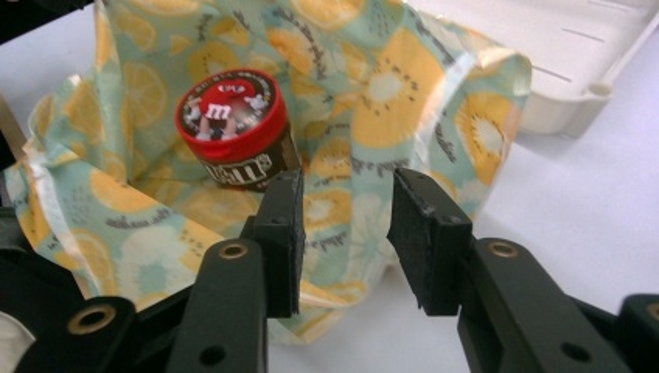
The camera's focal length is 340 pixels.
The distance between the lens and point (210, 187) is 236mm.
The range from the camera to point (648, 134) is 230mm.
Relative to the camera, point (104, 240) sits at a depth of 161mm.
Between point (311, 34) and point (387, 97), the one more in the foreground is point (387, 97).
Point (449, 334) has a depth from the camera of 179mm.
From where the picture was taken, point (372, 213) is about 155mm away.
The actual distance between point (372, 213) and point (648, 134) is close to 219mm.
